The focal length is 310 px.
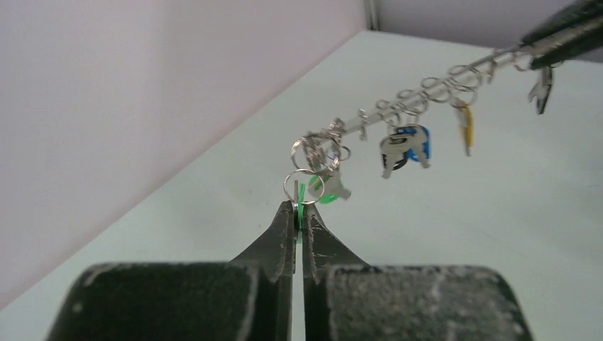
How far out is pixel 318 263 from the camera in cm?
7.7

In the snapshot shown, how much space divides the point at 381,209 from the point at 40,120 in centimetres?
56.5

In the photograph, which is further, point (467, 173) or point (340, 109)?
point (340, 109)

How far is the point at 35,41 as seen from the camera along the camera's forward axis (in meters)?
0.45

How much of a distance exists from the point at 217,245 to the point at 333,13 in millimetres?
653

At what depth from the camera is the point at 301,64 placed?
799 millimetres

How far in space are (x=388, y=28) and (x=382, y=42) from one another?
121 mm

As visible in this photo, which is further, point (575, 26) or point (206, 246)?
point (206, 246)

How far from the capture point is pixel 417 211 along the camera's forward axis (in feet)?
1.49

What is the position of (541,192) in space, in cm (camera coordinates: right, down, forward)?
(33.1, 3.0, 42.2)

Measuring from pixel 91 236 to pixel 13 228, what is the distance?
11.8 cm

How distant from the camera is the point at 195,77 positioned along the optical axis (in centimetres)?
63.0

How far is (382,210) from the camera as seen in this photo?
1.548ft

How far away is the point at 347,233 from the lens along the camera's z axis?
46.3 centimetres

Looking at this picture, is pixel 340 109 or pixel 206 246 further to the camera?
pixel 340 109

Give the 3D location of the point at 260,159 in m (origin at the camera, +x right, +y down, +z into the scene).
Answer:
(-0.089, -0.024, 0.632)

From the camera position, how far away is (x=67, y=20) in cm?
46.5

